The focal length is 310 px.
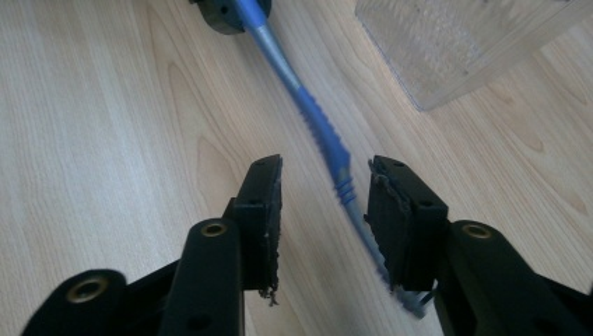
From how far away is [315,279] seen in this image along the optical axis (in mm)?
175

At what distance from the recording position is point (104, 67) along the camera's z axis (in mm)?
198

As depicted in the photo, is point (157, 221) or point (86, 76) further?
point (86, 76)

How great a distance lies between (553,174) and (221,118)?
236 mm

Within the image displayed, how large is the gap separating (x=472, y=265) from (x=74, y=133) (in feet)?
0.698

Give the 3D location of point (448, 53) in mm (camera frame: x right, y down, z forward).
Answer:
(86, -64, 171)

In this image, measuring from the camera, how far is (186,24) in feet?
0.705

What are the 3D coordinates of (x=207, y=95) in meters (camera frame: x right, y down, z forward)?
(-0.058, -0.047, 0.200)

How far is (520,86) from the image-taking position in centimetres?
23.8

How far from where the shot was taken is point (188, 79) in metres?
0.202

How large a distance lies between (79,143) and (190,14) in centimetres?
11.6

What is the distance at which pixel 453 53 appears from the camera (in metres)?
0.167

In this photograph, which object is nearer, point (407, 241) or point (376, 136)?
point (407, 241)

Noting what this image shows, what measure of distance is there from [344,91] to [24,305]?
221 millimetres

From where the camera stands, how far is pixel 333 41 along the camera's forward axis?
8.91 inches

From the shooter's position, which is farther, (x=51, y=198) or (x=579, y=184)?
(x=579, y=184)

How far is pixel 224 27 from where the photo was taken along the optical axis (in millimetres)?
133
